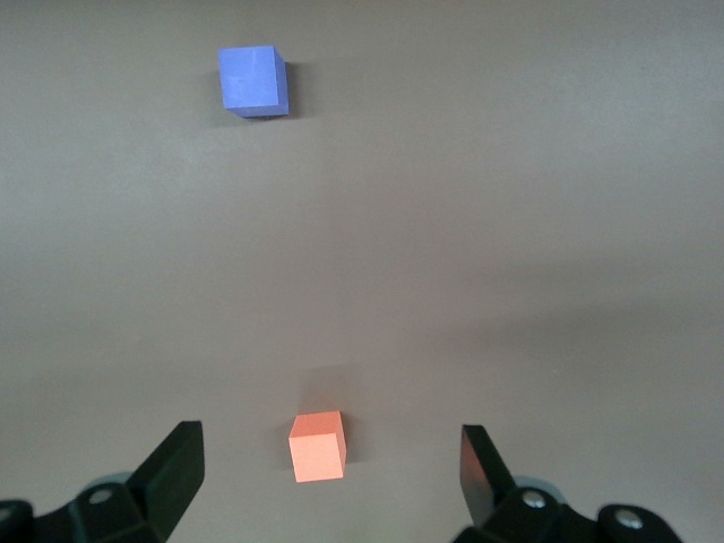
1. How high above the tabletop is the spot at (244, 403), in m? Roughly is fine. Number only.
0.00
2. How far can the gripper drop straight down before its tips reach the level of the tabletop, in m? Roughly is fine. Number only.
0.40
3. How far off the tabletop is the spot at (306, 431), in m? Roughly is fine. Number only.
0.04
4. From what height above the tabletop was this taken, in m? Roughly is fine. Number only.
0.55
